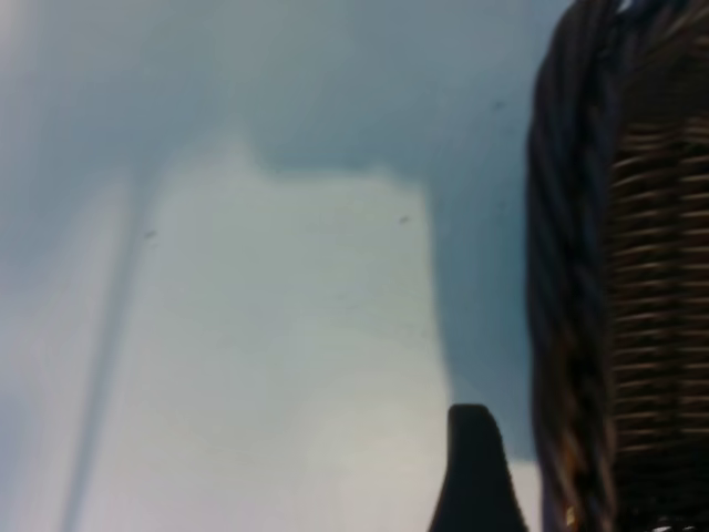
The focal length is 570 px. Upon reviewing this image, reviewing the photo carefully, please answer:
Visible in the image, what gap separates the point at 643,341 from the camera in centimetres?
27.4

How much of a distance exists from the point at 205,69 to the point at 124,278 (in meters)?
0.11

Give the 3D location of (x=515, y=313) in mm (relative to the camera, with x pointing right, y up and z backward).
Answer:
(74, -30, -275)

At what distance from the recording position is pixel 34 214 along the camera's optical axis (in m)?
0.27

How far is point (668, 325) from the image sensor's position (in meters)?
0.27

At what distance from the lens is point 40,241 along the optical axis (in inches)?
10.78

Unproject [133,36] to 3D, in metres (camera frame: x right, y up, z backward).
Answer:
(-0.102, 0.096, -0.258)

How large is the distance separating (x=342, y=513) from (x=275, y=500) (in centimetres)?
3.5

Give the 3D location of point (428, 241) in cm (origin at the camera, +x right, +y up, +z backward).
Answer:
(3.2, 0.5, -27.1)

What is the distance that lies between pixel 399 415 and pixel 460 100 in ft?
0.51

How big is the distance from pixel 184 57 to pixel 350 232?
0.357ft

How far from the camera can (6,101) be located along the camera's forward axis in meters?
0.26

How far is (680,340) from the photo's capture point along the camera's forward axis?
0.27 metres

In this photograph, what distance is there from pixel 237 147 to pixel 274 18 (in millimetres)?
60

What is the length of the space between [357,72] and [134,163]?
0.11 meters

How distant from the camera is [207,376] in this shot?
28.4 cm

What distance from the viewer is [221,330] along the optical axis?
0.28 m

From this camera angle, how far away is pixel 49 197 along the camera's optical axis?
0.27 meters
